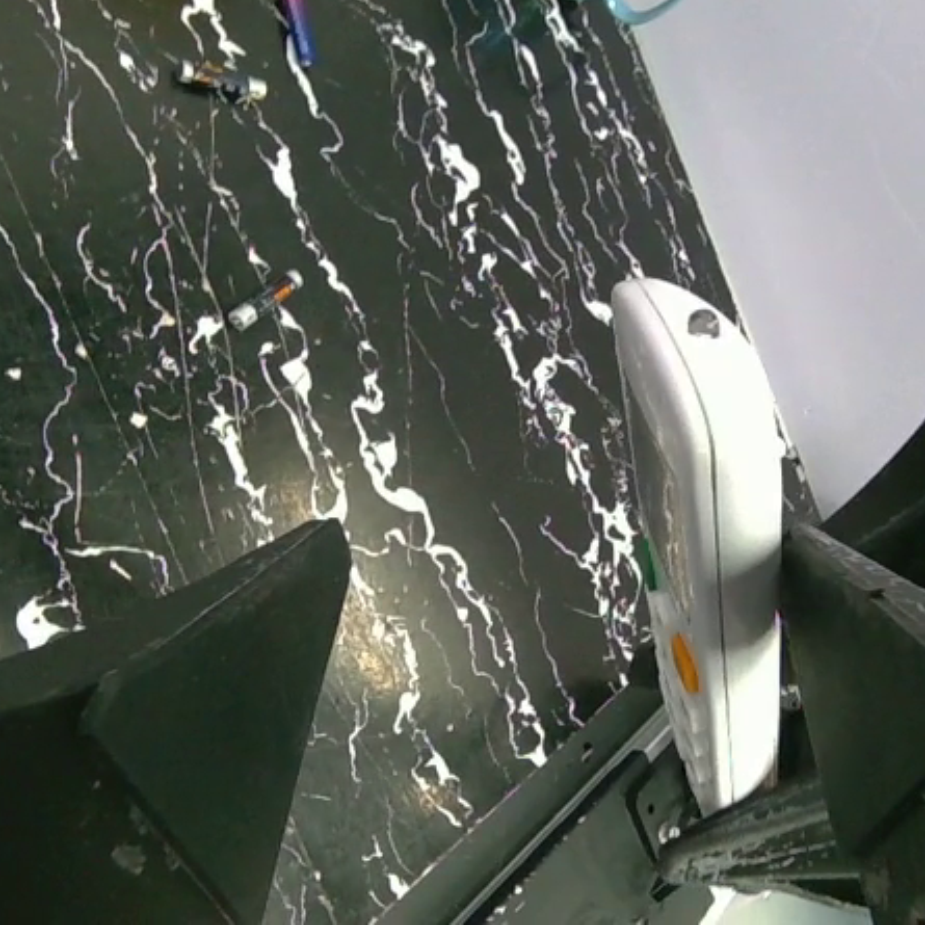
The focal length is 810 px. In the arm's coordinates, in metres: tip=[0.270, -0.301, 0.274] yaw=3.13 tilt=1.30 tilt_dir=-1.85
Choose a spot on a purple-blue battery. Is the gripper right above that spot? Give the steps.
Purple-blue battery: pixel (296, 5)
Spot straight below the gripper: (558, 538)
Error right in the picture ≈ 0.027 m, ignoring height (the point only appears left of the landing spot because of the viewpoint)
Error up in the picture ≈ 0.334 m
Picture right, in the arm's axes = (cos(yaw), sin(yaw)) = (cos(3.13), sin(3.13)) = (-1.000, 0.012)
Picture up, in the arm's axes = (-sin(yaw), cos(yaw)) = (-0.012, -1.000)
Move = error right * picture right + error up * picture up = 0.027 * (-1.000, 0.012) + 0.334 * (-0.012, -1.000) = (-0.031, -0.334) m
Target = tip + move = (0.270, -0.301) + (-0.031, -0.334) = (0.239, -0.635) m
Length of the move = sqrt((-0.031)^2 + (-0.334)^2) = 0.335 m
Lined up (within 0.02 m)? 0.335 >= 0.02, so no
